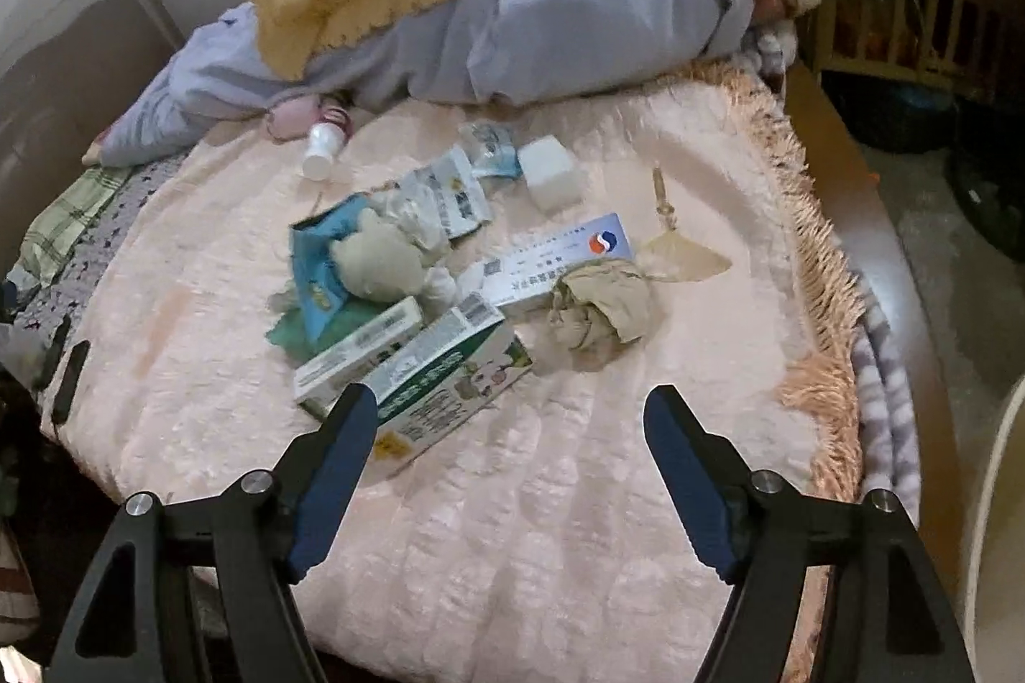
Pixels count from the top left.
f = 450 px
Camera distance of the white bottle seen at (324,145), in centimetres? 47.7
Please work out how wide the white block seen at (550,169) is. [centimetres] 4.1
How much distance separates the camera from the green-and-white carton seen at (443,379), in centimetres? 23.1
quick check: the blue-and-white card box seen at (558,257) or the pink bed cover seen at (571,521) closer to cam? pink bed cover
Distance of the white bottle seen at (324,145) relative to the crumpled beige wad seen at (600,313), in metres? 0.396
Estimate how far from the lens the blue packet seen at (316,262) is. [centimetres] 27.4
